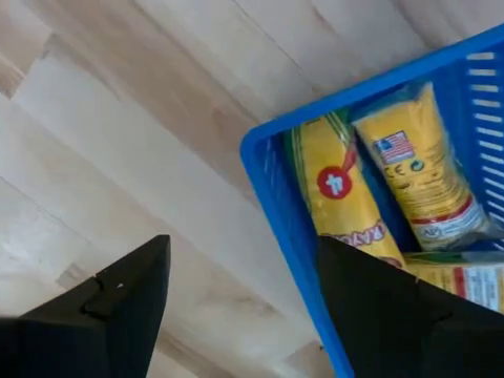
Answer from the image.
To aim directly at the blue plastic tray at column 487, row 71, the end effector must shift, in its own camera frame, up.
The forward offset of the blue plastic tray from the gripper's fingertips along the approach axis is 49 mm.
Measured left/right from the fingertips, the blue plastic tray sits 101 mm right.
